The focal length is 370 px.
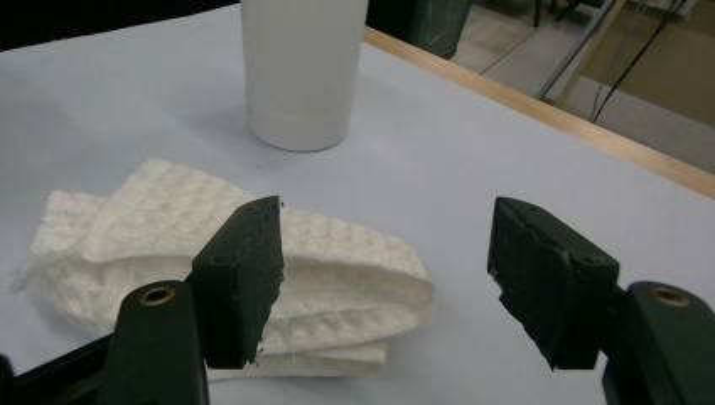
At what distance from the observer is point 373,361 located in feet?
0.515

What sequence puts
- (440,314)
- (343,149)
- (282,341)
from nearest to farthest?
(282,341), (440,314), (343,149)

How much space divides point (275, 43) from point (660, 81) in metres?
1.485

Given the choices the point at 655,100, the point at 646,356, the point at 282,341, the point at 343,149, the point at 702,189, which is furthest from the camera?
the point at 655,100

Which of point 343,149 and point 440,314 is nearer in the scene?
point 440,314

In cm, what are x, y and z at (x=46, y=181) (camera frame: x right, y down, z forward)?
(-19.4, -1.3, 22.7)

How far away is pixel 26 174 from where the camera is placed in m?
0.229

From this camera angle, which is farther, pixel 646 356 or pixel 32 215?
pixel 32 215

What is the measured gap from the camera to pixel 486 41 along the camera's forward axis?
2.380 metres

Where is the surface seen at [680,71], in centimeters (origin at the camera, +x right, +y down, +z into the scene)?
(104.0, -41.9, 117.0)

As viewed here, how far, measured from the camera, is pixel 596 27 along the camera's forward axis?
4.342 feet

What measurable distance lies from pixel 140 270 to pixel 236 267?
0.375 ft

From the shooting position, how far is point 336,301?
15.9cm

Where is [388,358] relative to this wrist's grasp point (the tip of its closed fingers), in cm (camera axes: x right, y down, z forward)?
(0.7, 7.0, 6.6)

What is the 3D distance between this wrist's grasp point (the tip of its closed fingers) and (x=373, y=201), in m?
0.141

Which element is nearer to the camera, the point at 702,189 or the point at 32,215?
the point at 32,215

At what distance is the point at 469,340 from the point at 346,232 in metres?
0.087

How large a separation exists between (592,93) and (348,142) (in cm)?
146.8

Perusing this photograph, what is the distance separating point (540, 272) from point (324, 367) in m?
0.116

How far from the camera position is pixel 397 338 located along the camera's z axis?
187 millimetres

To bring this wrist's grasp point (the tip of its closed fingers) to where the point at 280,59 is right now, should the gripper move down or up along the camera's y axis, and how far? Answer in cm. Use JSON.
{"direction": "up", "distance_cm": 9.6}

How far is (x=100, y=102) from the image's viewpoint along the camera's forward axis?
290 millimetres

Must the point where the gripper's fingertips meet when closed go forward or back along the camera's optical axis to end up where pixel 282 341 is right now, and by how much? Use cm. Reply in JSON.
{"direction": "forward", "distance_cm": 4.0}

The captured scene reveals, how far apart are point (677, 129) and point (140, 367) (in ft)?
5.578

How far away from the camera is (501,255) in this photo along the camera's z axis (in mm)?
94

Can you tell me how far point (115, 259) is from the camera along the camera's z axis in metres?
0.148

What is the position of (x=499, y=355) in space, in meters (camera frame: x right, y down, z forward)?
(0.074, 0.079, 0.188)
